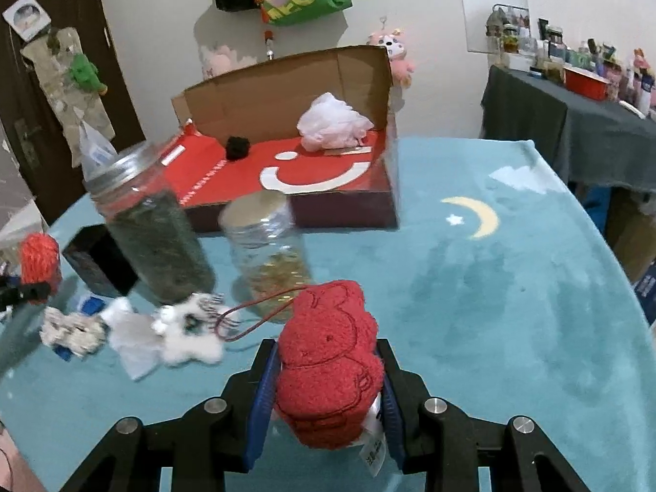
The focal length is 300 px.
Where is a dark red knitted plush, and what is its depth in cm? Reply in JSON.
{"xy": [329, 383], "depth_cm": 9.1}
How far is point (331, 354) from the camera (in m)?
0.098
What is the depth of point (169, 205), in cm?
18.1
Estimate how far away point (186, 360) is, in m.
0.186
